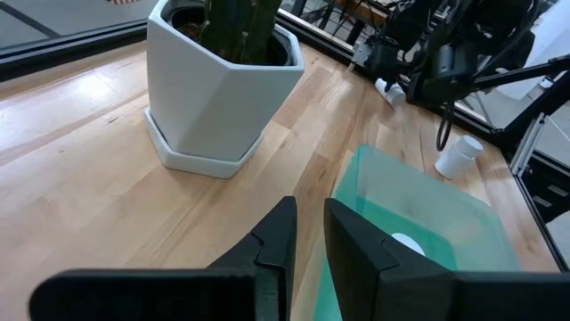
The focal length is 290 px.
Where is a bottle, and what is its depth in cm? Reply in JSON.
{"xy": [456, 160], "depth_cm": 46.4}
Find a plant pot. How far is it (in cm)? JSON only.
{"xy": [216, 97], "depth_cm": 22.9}
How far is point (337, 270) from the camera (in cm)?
8.6
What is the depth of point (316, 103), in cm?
51.8
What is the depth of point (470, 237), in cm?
35.8
